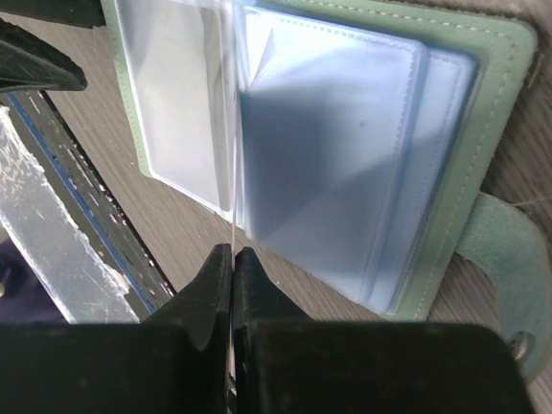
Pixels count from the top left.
<question>Point 371,271 is less than 8cm from camera, true? Return a boolean.</question>
<answer>False</answer>
<question>What's the 3D distance point 198,90 to point 371,271 in centimetres?</question>
<answer>8.9</answer>
<question>Checking: how far is point 282,39 from my camera right now in centimetres?</question>
<answer>11.7</answer>
<question>Of point 44,71 and point 108,144, which lies nearer to the camera?</question>
<answer>point 44,71</answer>
<question>For my depth test, please say which of point 198,90 and point 534,259 is the farther object.</question>
<answer>point 198,90</answer>
<question>Estimate the true distance between point 44,71 and point 108,144. (Unit: centimetres)</question>
<answer>9.0</answer>
<question>Please report the distance between the lens and point 358,137. (Unit: centimetres)</question>
<answer>11.6</answer>
